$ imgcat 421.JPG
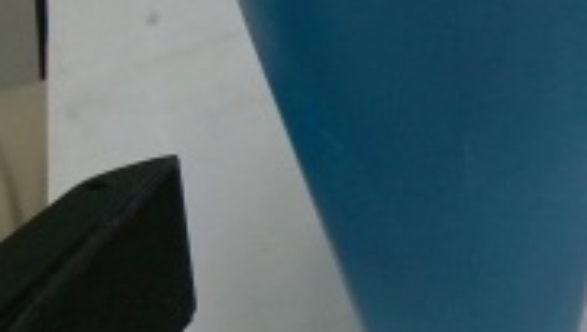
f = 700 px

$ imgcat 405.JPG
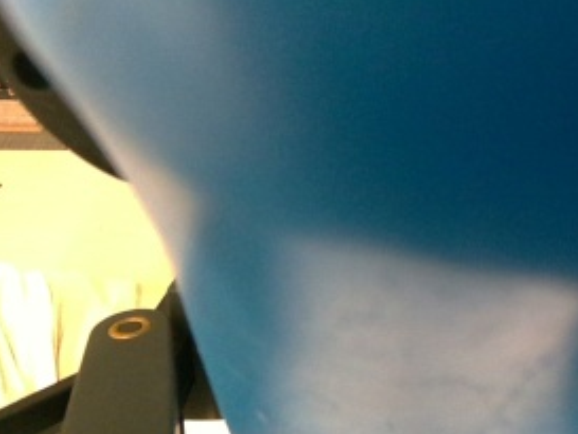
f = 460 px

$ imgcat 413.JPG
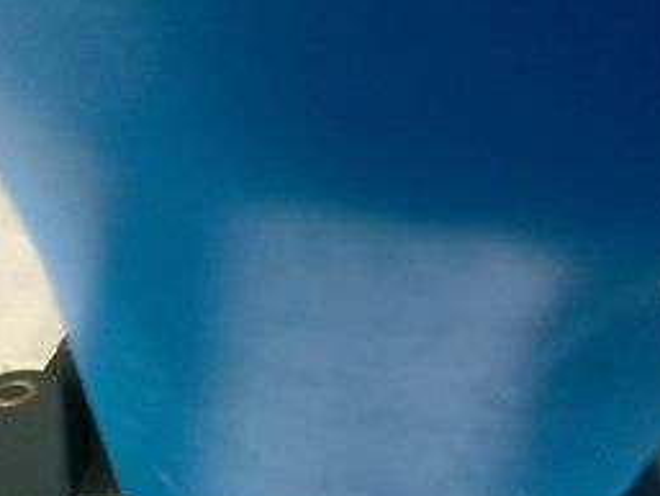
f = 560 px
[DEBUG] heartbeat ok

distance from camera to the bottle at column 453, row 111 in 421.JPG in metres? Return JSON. {"value_m": 0.062}
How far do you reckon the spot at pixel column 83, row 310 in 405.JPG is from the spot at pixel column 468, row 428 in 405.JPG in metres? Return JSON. {"value_m": 0.400}
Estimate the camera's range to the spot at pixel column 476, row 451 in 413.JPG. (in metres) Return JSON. {"value_m": 0.064}
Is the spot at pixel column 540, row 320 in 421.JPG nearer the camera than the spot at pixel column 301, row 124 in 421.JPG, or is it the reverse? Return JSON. {"value": "spot at pixel column 301, row 124 in 421.JPG"}
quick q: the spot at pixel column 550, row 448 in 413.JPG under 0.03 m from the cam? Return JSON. {"value": false}
